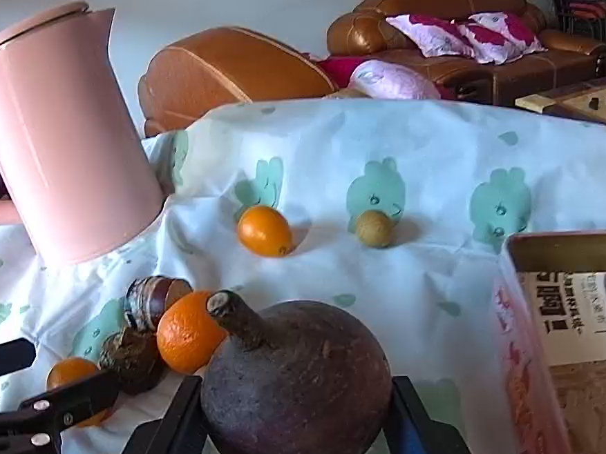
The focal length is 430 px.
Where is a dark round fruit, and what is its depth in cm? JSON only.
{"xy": [297, 393], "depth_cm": 9.0}
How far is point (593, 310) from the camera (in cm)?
19.3
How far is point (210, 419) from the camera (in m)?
0.097
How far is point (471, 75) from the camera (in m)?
1.824
